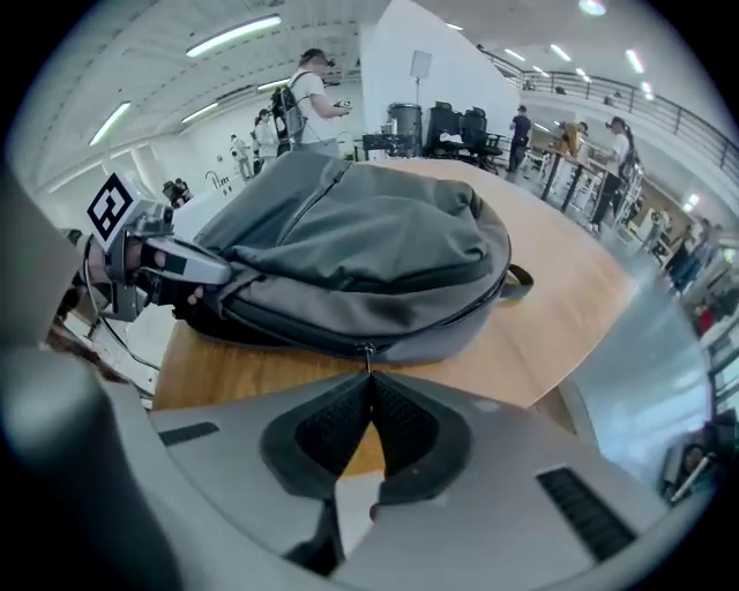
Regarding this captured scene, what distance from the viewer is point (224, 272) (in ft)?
0.546

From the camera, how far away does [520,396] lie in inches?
5.16
